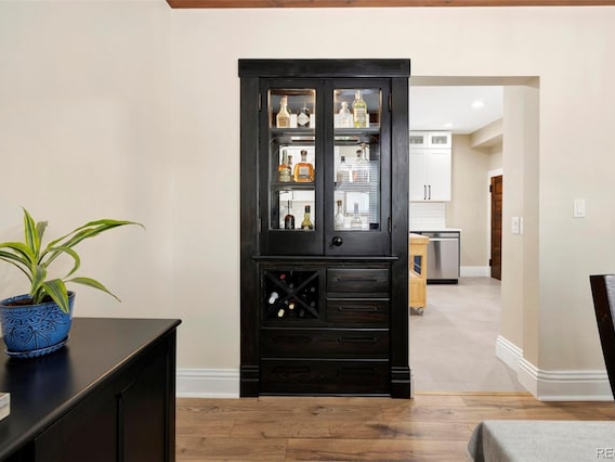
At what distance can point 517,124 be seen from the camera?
2886 millimetres

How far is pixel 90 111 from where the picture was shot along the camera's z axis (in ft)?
5.60

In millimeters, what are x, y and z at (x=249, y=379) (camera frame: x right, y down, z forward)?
(-382, 981, 2475)

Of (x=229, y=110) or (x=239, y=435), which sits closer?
(x=239, y=435)

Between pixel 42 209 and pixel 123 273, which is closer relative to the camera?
pixel 42 209

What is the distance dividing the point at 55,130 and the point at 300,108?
4.96ft

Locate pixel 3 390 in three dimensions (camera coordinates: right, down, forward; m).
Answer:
(-0.69, 0.36, 0.86)

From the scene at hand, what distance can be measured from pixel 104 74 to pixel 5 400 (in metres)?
1.55

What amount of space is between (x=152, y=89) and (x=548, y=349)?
302 cm

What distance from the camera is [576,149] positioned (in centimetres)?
239

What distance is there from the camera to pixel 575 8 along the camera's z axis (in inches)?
93.7

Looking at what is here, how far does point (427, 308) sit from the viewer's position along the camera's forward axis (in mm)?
4772

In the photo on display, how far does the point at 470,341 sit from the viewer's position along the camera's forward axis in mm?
3507

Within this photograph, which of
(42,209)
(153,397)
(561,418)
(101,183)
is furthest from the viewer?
(561,418)

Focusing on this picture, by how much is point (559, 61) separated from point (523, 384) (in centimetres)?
221

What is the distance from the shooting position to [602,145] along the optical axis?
93.6 inches

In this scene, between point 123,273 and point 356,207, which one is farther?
point 356,207

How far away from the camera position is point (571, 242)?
2.40 m

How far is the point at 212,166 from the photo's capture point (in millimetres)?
2522

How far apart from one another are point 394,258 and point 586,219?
1301mm

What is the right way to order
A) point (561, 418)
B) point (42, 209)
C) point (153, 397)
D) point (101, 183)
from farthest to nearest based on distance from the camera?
point (561, 418), point (101, 183), point (42, 209), point (153, 397)

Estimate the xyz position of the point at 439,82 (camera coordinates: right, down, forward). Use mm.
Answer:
(920, -1032, 2557)

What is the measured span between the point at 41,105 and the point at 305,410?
204 cm
